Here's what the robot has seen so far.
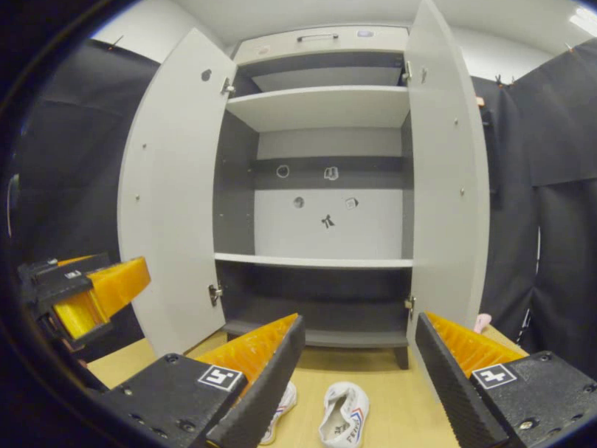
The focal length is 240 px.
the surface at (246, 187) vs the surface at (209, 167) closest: surface at (209, 167)
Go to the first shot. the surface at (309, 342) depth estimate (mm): 460
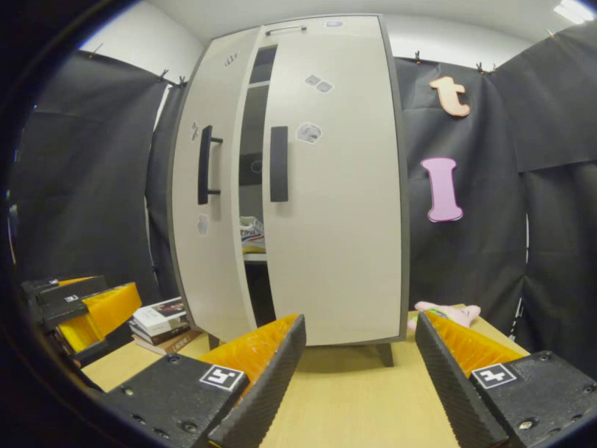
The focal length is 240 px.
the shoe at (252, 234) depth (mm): 505
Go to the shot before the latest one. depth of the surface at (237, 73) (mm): 557
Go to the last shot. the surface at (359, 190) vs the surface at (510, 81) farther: surface at (510, 81)
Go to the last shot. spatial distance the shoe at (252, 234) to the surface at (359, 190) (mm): 247
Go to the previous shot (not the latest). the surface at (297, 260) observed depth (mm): 489
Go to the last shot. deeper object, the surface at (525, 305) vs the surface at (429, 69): surface at (429, 69)
